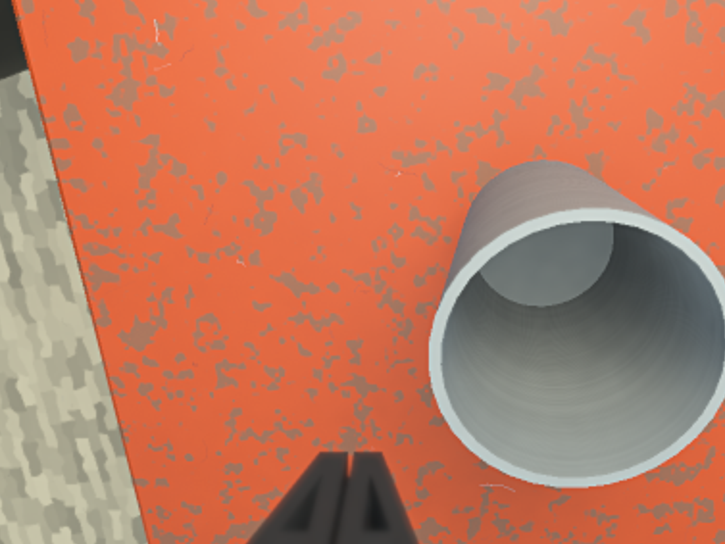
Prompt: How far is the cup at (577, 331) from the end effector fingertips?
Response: 0.184m

